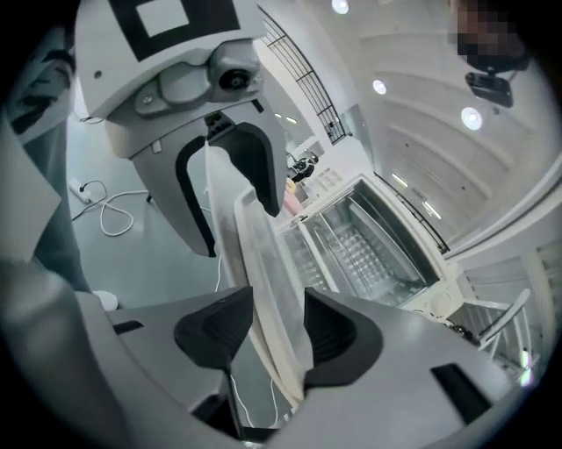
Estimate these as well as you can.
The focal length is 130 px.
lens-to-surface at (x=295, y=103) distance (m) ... 3.6
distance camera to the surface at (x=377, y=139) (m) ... 4.8
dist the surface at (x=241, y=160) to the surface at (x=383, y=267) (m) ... 0.5
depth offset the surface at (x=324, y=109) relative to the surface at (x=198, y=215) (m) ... 3.8
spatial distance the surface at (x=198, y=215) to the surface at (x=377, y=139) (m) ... 7.6
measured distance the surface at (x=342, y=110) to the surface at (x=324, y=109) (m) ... 0.9
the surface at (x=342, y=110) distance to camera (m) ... 4.1
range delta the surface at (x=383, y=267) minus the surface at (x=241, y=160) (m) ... 0.3
